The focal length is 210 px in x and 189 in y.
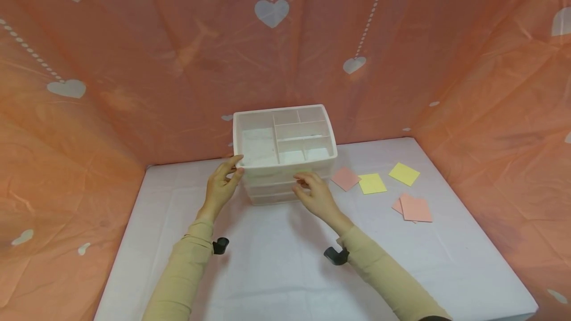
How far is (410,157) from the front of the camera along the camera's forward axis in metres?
0.746

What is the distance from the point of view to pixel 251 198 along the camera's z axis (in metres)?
0.624

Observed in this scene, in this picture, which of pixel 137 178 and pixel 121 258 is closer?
pixel 121 258

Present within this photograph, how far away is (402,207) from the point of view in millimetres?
626

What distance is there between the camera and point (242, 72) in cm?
45.7

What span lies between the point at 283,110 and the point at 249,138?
0.400 ft

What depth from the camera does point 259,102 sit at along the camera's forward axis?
540 mm

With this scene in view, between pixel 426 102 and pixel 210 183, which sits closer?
pixel 210 183

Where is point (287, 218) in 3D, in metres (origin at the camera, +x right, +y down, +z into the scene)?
(-0.002, 0.191, 0.618)

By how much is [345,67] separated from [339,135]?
0.273m

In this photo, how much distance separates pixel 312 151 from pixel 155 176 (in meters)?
0.557

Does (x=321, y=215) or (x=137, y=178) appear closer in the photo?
(x=321, y=215)

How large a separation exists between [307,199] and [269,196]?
206 millimetres

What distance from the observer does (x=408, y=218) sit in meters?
0.608

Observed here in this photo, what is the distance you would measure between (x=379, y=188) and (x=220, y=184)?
489 mm

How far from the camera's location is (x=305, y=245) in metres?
0.576

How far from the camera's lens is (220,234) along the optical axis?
0.596m

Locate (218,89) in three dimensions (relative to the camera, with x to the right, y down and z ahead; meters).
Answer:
(-0.163, -0.182, 0.489)

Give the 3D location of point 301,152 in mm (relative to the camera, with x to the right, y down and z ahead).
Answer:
(31, -19, 519)

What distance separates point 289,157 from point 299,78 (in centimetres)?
20.9

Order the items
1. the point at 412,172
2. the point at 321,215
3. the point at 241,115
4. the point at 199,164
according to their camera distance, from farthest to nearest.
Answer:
the point at 199,164 → the point at 412,172 → the point at 241,115 → the point at 321,215

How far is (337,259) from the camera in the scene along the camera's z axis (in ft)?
1.396

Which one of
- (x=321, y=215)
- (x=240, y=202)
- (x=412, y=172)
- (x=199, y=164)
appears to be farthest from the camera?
(x=199, y=164)
